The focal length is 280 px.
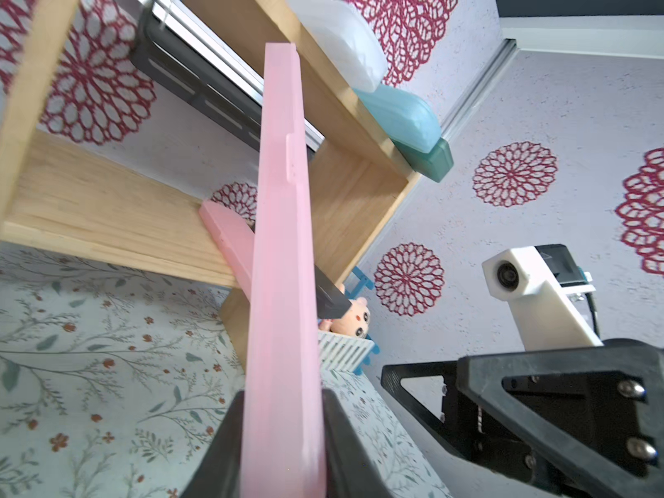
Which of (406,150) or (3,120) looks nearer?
(3,120)

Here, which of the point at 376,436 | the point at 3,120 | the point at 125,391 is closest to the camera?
the point at 3,120

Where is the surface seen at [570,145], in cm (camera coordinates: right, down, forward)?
(55.6, -23.1, 75.3)

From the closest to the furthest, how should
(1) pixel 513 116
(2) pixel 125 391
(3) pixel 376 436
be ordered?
(2) pixel 125 391, (3) pixel 376 436, (1) pixel 513 116

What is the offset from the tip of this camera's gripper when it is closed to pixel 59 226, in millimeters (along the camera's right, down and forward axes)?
(-197, -66, 93)

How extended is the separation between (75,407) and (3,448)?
2.45 inches

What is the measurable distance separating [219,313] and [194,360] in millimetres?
143

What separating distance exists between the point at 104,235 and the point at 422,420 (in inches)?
11.61

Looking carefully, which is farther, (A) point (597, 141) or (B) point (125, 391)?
(A) point (597, 141)

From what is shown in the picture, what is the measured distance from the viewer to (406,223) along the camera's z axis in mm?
931

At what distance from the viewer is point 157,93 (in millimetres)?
447

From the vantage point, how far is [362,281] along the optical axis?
0.873 meters

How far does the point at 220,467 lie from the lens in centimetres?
6.2

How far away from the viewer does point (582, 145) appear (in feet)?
2.431

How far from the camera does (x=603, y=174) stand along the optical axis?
707mm

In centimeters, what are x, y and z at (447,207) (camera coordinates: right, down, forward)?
(32.8, -11.5, 87.3)

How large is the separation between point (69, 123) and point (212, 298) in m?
0.390

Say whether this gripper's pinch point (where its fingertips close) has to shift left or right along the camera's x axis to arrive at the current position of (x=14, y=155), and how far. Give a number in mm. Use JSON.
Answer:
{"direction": "left", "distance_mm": 184}

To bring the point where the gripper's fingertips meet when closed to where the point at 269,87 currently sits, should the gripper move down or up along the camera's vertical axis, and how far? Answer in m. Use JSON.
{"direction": "up", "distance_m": 0.116}

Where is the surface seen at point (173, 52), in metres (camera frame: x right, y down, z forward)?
(-0.240, -0.279, 0.390)

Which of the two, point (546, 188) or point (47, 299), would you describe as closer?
point (47, 299)

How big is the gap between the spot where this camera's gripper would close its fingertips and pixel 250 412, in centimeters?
3.8

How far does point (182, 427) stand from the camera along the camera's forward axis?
0.341m

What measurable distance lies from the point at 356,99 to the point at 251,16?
11.4cm

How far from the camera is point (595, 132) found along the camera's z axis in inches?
28.88

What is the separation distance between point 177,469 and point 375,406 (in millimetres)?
519

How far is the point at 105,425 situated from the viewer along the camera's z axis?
0.280 m
